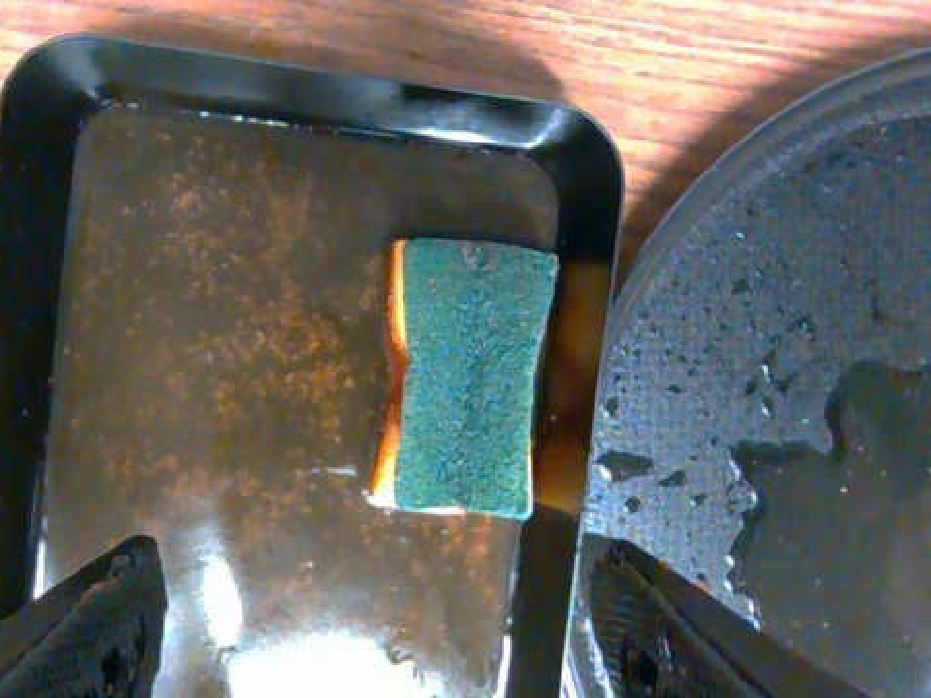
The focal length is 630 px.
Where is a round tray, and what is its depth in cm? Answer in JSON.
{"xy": [840, 388], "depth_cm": 24.4}
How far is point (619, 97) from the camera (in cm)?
23.4
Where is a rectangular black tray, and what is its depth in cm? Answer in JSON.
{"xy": [16, 349], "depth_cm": 19.5}
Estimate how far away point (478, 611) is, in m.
0.23
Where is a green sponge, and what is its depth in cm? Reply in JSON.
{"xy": [470, 375], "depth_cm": 20.3}
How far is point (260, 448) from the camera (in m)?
0.22
